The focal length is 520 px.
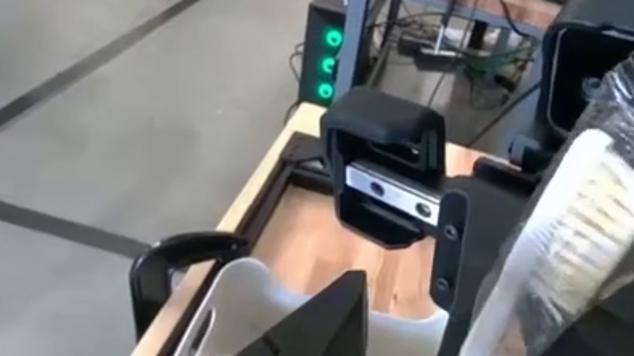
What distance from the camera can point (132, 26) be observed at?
285.3 cm

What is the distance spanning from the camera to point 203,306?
362 mm

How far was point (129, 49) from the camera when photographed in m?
2.67

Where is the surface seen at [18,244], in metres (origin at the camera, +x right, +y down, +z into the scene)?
(-0.849, 0.195, 1.636)

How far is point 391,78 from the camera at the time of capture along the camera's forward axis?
2.56m

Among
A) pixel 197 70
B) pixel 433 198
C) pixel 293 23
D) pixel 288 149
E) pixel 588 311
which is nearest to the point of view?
pixel 588 311

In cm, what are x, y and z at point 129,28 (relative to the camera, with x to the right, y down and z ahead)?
(-91.6, -74.1, 283.0)

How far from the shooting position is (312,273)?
504mm

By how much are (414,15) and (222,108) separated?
1252 mm

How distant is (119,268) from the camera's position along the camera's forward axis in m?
1.60

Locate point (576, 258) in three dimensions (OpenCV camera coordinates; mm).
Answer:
(44, 13, 82)

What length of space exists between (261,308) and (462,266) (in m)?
0.28

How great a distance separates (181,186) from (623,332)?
1929 mm

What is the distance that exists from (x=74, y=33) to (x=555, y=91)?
2.90m

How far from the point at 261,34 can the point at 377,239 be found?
2928 mm

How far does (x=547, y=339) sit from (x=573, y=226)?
0.066ft

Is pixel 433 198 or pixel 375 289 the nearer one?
pixel 433 198

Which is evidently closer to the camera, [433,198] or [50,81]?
[433,198]

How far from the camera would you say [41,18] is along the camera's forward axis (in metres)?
2.77

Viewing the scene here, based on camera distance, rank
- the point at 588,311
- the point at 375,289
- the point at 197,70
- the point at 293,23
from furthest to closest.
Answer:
the point at 293,23
the point at 197,70
the point at 375,289
the point at 588,311

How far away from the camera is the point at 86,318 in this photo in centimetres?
145.5

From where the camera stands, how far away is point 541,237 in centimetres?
8.4

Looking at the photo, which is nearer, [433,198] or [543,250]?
[543,250]
